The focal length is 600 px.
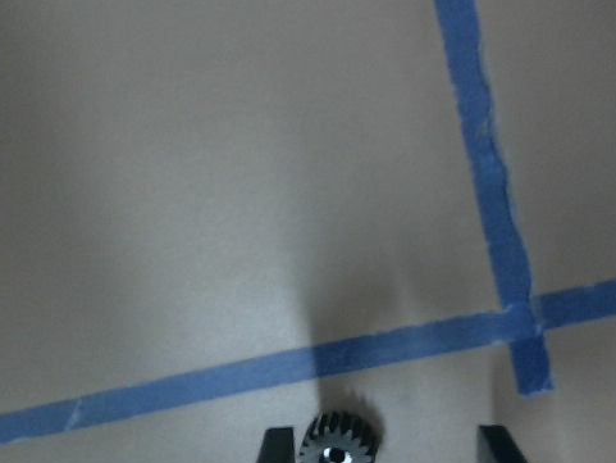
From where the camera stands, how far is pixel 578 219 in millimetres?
155

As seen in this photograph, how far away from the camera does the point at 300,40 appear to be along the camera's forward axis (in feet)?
0.531

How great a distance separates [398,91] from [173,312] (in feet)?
0.301

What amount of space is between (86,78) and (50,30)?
0.017 metres

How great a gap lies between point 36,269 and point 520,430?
0.498 feet

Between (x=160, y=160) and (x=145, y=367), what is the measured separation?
0.207 ft

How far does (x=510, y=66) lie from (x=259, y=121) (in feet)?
0.225

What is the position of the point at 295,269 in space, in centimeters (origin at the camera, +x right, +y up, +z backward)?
(-0.4, -1.1, -17.1)

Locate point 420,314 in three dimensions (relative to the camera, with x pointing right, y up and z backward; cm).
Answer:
(3.2, -2.4, -16.6)

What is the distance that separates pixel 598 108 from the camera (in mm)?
150

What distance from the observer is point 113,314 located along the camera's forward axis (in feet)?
0.605

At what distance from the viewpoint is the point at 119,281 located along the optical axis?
18.2 centimetres

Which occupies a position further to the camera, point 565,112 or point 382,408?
point 382,408

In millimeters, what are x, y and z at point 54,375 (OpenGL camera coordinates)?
(-80, -45, -191)

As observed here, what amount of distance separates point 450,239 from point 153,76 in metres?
0.095

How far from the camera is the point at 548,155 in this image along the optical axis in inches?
6.06

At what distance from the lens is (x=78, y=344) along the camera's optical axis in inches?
7.40

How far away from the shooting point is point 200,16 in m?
0.166

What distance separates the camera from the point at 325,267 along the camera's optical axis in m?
0.170

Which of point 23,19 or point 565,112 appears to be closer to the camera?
point 565,112
